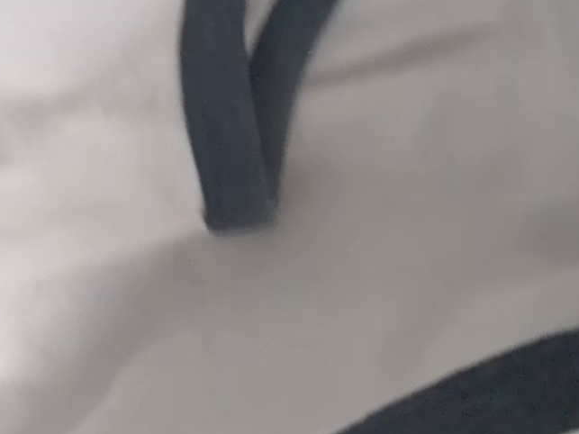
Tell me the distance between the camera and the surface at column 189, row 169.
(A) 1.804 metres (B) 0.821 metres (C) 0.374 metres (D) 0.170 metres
D
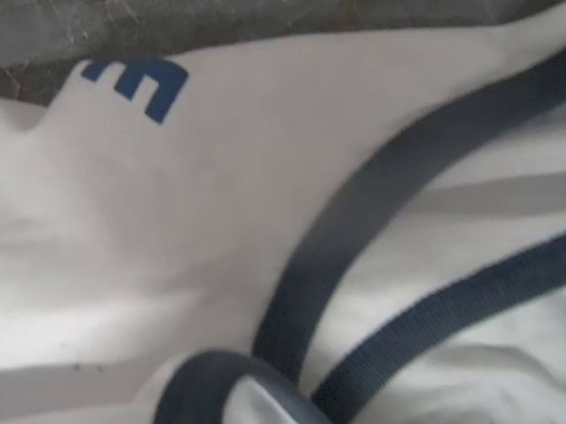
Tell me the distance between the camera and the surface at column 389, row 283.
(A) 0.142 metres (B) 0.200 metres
A
